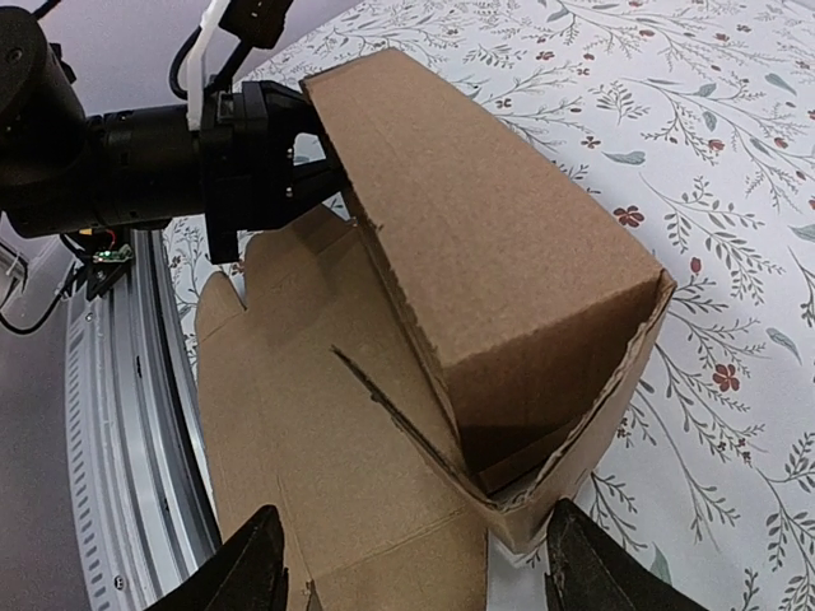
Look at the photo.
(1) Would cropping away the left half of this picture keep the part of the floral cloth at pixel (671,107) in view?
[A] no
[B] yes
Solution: B
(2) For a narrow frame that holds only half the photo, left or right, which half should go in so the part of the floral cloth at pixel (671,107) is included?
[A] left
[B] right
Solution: B
